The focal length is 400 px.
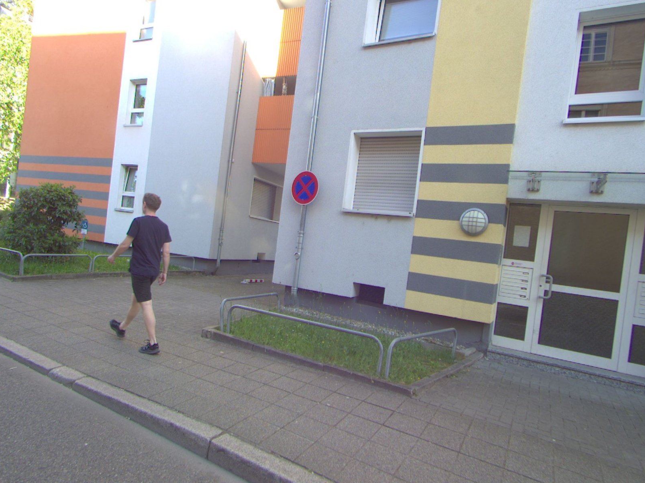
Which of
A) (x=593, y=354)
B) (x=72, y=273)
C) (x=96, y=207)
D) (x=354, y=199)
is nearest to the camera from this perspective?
(x=593, y=354)

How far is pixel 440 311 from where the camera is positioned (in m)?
6.09

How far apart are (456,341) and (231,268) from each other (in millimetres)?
8673

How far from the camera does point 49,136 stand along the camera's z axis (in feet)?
48.9

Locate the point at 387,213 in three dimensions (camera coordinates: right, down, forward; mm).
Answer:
(1110, -458, 6902)

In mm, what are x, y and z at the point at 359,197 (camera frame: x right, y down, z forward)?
(658, -764, 7161)

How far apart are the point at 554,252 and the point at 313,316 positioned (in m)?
3.72

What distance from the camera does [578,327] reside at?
5633 millimetres

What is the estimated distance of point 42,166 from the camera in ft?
49.3

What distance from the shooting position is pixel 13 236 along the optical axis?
888 cm

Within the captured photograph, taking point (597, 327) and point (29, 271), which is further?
point (29, 271)

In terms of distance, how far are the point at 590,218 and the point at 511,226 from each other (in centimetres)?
147

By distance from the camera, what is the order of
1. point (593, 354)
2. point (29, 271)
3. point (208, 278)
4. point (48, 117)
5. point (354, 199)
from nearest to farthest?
1. point (593, 354)
2. point (354, 199)
3. point (29, 271)
4. point (208, 278)
5. point (48, 117)

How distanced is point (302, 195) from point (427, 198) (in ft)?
7.12

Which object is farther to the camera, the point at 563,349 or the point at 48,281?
the point at 48,281

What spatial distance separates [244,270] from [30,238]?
644 centimetres

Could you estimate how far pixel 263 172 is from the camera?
13964mm

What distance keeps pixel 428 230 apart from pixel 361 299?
1679 mm

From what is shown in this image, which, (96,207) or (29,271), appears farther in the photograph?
(96,207)

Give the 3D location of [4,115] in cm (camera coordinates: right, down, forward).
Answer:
(-2393, -911, 2927)

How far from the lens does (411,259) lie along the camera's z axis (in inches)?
250

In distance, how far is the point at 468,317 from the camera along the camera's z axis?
5.90m

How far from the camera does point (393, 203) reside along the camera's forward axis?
6866 millimetres
